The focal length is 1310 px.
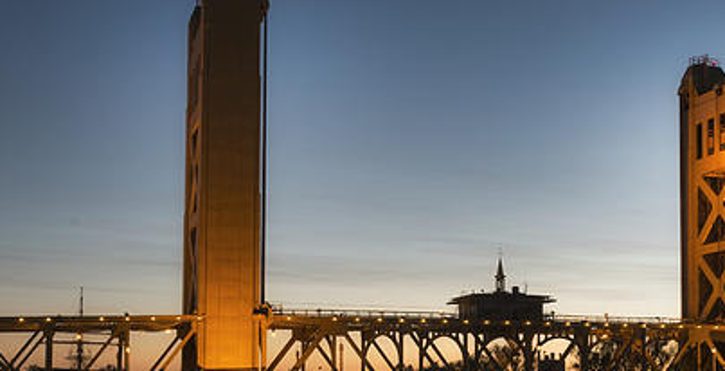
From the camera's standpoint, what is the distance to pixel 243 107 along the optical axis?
74.6 meters

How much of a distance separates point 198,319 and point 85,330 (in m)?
5.89

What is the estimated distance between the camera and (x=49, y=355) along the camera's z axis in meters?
68.5

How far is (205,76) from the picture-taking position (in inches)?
2924

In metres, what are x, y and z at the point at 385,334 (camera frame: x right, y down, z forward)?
(1.42, 8.83, 78.24)

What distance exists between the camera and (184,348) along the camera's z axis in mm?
78139

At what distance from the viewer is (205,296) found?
72.0 meters

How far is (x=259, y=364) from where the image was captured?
72.2 metres

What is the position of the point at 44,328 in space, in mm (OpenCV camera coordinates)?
(-16205, 7326, 68815)

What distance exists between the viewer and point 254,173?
74185 mm

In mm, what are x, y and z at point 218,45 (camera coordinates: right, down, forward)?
(-7968, -7785, 74346)

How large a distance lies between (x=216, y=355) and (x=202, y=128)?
41.8 feet

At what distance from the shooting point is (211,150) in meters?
73.5

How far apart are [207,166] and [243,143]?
2.47 metres

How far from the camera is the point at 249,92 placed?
7481 cm
